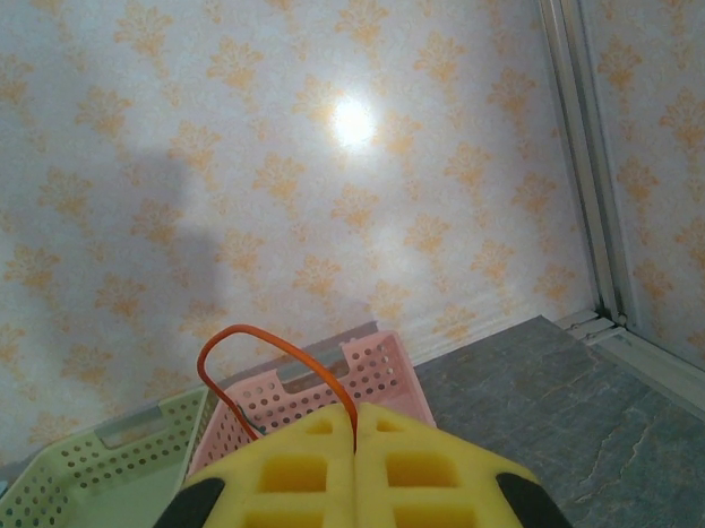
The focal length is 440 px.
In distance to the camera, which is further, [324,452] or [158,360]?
[158,360]

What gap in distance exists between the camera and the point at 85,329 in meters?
0.503

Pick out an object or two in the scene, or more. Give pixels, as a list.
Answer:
- orange wire (242, 327)

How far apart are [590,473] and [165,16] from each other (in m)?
0.565

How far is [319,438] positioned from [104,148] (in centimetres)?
48.3

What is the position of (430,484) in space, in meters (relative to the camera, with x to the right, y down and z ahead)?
(0.013, 0.037, 0.074)

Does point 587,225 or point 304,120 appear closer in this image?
point 304,120

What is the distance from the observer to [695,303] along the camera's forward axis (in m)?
0.461

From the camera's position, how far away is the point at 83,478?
528 millimetres

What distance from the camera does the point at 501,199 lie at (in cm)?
53.8

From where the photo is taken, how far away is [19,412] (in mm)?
515

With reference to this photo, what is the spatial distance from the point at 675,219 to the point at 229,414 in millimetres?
512

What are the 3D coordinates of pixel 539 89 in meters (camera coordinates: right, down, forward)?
(0.218, -0.204, 0.510)

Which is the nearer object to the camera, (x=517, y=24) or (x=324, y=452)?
(x=324, y=452)

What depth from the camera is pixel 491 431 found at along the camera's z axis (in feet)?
1.394

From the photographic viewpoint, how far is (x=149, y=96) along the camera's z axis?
0.453 m

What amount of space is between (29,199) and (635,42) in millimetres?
625

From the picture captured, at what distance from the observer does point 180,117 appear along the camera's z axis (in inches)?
18.18
